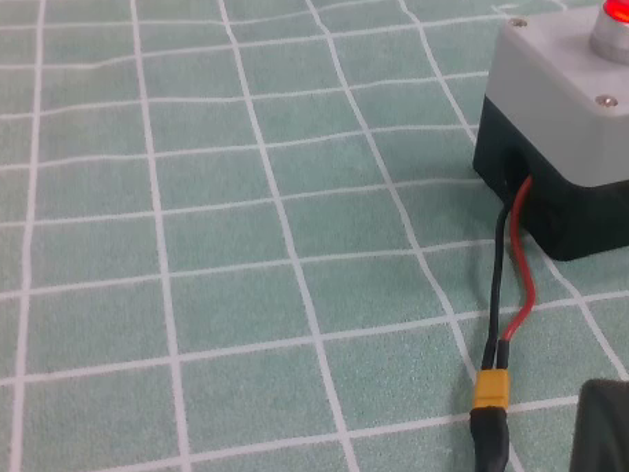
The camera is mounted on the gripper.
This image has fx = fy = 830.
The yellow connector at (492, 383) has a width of 0.010 metres.
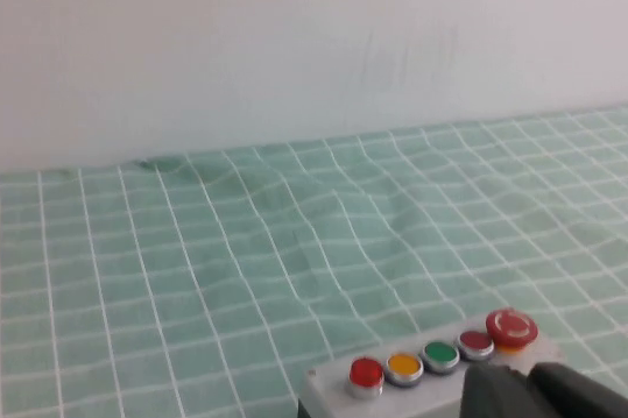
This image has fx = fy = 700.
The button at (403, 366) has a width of 0.026 metres.
